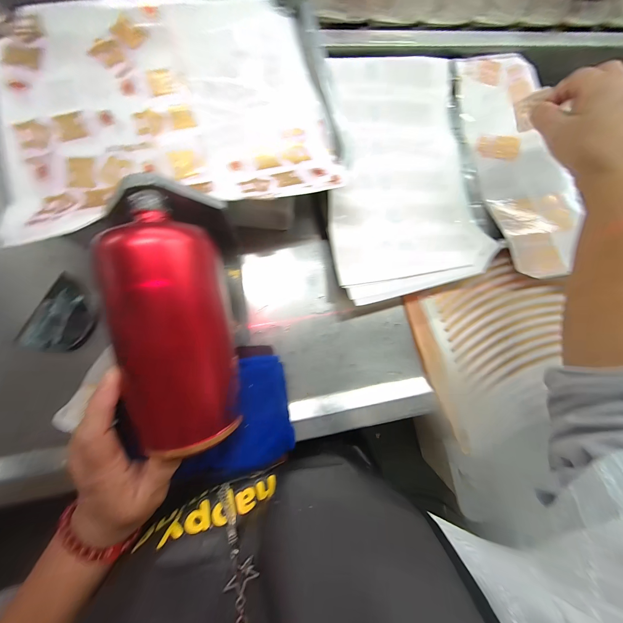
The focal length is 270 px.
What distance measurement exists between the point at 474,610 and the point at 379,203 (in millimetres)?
358

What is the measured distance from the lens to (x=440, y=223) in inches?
13.69

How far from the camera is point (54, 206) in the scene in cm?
24.8

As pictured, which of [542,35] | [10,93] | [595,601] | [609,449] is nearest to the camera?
[595,601]

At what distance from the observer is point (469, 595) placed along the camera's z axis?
14.6 centimetres

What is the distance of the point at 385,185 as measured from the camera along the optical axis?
1.161 feet

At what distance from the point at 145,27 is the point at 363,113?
0.26 m

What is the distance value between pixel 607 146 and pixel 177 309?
389 mm

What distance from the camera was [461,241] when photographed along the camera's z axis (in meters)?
0.34

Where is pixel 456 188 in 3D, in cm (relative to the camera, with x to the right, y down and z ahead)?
(20.1, -16.9, 36.7)

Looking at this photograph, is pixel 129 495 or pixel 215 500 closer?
pixel 129 495

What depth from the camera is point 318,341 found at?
0.32 meters

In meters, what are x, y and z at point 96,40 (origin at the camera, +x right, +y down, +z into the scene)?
(-0.227, -0.287, 0.281)

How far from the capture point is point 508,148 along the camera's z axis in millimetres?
372

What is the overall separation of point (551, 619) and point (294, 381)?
241 mm

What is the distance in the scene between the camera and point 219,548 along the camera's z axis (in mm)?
190

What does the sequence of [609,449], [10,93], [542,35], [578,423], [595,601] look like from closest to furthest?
[595,601] → [609,449] → [578,423] → [10,93] → [542,35]

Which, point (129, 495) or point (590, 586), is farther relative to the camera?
point (129, 495)

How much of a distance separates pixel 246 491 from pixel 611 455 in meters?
0.27

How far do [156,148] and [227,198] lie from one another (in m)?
0.12

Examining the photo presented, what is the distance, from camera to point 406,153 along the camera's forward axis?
364 mm

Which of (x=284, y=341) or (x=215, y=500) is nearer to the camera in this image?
(x=215, y=500)

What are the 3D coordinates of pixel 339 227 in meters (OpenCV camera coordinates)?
(0.033, -0.098, 0.310)
